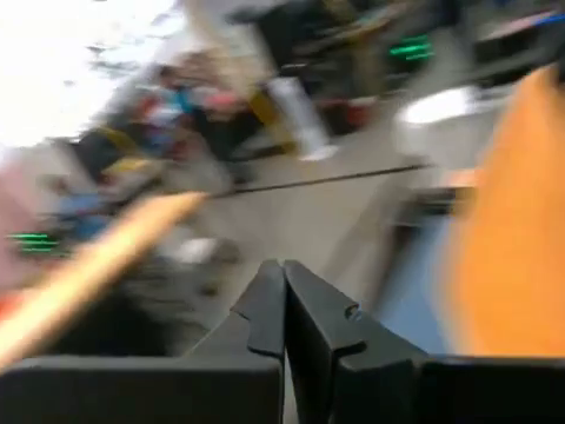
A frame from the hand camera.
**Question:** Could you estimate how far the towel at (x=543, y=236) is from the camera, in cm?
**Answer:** 30.2cm

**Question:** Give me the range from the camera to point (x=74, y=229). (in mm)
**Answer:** 2960mm

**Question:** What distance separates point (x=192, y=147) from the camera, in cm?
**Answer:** 380.5cm

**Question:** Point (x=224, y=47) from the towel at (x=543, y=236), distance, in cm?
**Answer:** 402.6cm

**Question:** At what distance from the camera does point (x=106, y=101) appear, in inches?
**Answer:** 132.4in

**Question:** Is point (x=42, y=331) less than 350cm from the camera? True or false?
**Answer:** true

